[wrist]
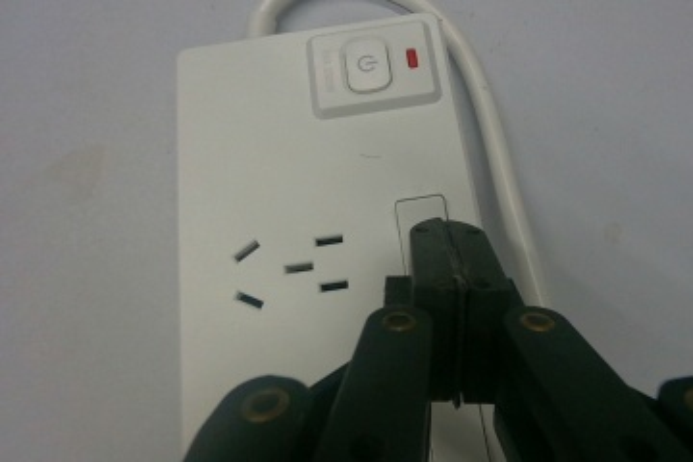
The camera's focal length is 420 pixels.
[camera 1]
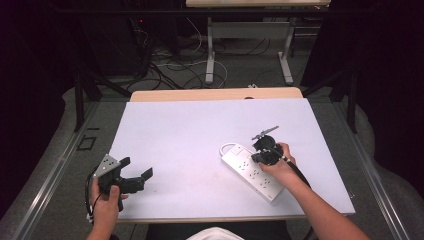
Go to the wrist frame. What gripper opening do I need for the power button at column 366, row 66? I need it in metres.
0.013 m
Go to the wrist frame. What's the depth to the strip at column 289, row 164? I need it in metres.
0.121 m
